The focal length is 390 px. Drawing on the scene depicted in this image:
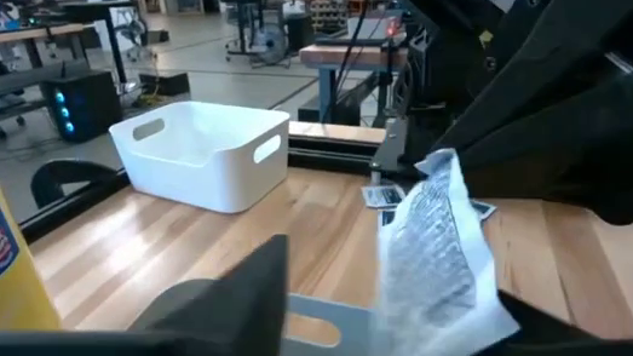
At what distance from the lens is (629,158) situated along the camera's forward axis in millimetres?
113

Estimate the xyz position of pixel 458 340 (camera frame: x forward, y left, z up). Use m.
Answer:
(0.069, -0.025, -0.029)

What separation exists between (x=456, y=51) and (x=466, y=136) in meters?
0.351

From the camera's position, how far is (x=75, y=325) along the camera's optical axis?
301mm

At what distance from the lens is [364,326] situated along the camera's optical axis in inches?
7.69

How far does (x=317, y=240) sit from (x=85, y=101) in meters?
3.288

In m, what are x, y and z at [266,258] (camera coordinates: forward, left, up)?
(0.088, 0.011, -0.018)

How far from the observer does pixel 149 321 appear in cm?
20.9

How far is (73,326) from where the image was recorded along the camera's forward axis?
0.299 meters

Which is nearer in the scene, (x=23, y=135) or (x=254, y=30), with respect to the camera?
(x=23, y=135)

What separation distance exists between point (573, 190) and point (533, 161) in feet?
0.122

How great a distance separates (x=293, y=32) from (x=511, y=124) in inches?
178.24

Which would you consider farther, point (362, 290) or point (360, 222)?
point (360, 222)

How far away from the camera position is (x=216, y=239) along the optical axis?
405 millimetres

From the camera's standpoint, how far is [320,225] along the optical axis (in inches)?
16.53

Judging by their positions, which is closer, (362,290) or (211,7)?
(362,290)

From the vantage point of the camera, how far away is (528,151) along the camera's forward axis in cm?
9.5
